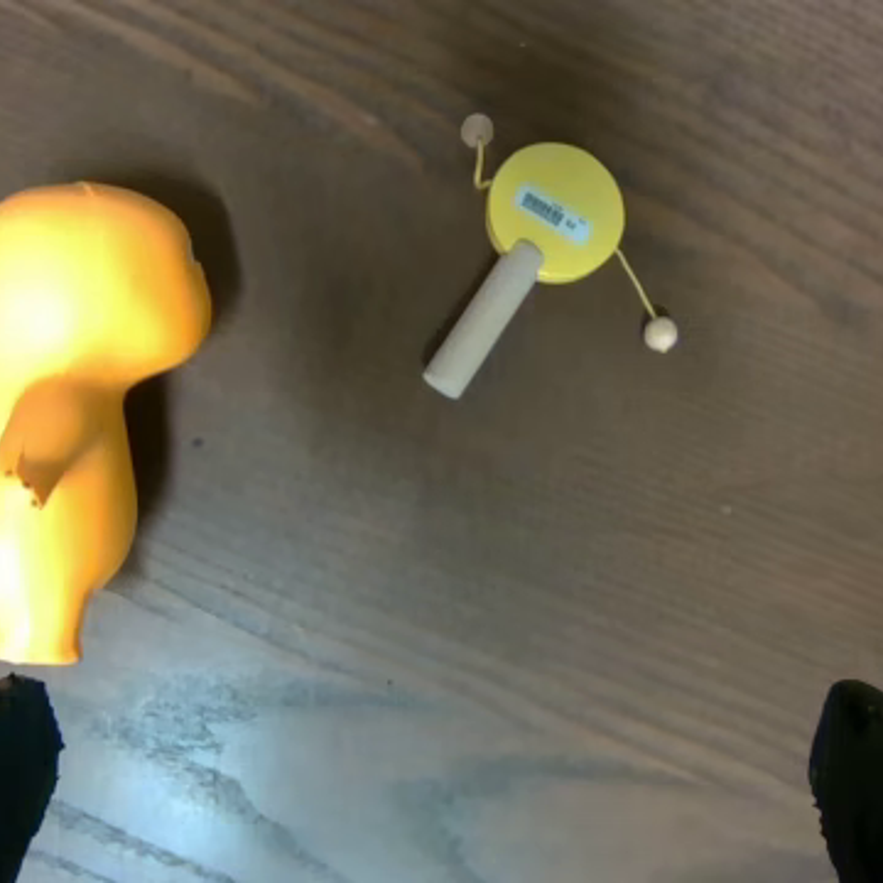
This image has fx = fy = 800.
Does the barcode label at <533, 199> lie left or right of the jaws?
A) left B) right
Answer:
B) right
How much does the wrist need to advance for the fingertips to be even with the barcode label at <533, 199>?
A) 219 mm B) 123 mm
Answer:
A) 219 mm
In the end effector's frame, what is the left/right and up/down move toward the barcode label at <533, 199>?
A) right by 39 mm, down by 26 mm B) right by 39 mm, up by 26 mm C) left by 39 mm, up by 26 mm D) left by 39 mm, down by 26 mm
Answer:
B) right by 39 mm, up by 26 mm
